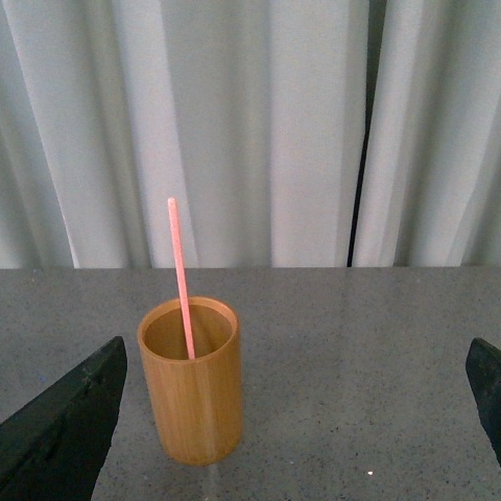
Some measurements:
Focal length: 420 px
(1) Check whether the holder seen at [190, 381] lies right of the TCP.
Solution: No.
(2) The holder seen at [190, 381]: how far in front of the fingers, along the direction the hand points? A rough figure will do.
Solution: Roughly 145mm.
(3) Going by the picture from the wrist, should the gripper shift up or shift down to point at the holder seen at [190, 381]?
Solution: Down.
